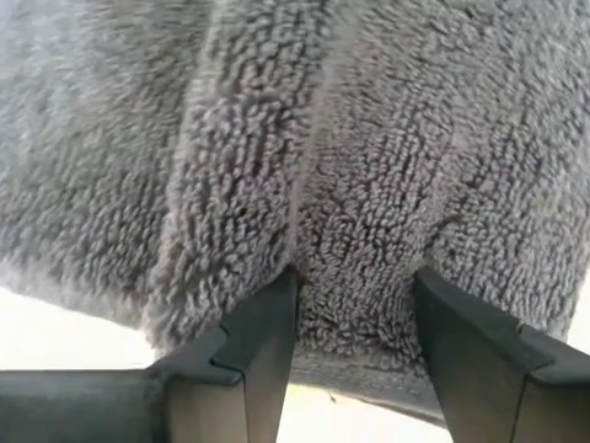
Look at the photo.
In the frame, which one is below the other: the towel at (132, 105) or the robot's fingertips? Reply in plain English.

In the frame, the robot's fingertips are below the towel at (132, 105).

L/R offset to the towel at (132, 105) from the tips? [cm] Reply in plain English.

The lateral move that lines the hand up with the towel at (132, 105) is 6.0 cm to the left.

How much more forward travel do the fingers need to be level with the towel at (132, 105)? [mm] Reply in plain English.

Counting only the direction the gripper points, the towel at (132, 105) is ahead of the jaw tips by 12 mm.

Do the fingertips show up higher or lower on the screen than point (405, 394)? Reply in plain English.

In the shot, the fingertips appear higher than point (405, 394).

